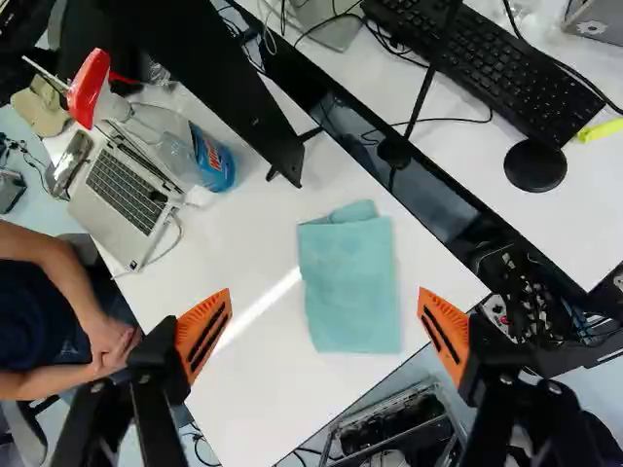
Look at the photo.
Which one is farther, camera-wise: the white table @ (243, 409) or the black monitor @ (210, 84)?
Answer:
The white table
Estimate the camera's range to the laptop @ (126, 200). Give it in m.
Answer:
Approx. 0.569 metres
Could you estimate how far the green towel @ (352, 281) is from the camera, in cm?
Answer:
Approx. 41.1 centimetres
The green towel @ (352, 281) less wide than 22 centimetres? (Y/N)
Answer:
Y
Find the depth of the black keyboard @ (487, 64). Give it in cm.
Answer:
Approx. 38.3 centimetres
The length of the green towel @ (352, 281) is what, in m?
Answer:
Approx. 0.262 metres
